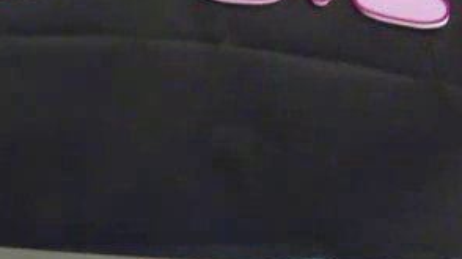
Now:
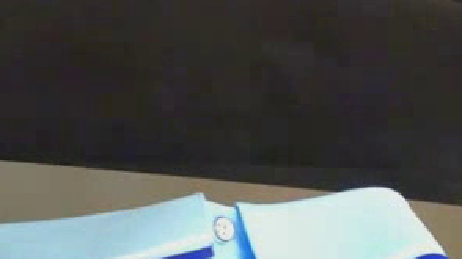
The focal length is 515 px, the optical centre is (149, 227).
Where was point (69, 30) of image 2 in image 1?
[28, 117]
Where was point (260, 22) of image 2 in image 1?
[205, 106]
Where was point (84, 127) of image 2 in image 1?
[41, 210]
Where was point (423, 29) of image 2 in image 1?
[360, 103]
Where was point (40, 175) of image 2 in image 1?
[10, 255]
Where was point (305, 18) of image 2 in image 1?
[248, 100]
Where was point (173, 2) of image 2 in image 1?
[125, 89]
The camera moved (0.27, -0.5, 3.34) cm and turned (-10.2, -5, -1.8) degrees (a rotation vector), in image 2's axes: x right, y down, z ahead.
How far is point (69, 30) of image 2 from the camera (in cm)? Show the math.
In image 1: (28, 117)
Lens distortion: too large to triangulate
Estimated depth ≈ 62.0 cm
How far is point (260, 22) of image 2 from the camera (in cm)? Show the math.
In image 1: (205, 106)
Lens distortion: too large to triangulate
Estimated depth ≈ 60.8 cm
